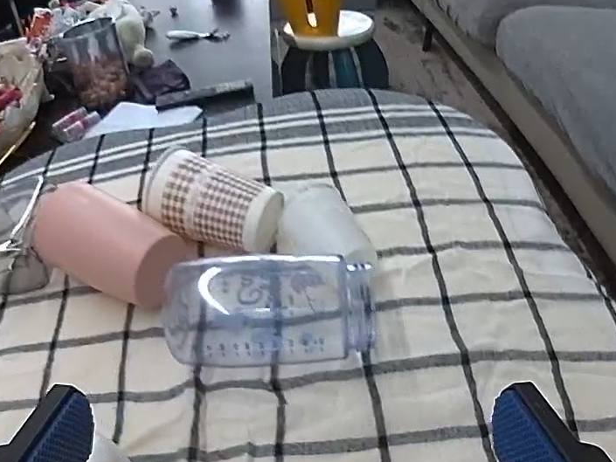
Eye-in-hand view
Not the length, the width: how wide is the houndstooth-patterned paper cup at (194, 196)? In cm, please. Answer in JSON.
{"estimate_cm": 5.8}
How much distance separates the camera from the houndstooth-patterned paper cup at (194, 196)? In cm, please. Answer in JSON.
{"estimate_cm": 39.7}
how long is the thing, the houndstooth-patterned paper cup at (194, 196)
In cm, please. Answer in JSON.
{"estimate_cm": 10.7}
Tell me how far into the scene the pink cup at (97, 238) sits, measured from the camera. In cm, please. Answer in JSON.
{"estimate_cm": 37.0}
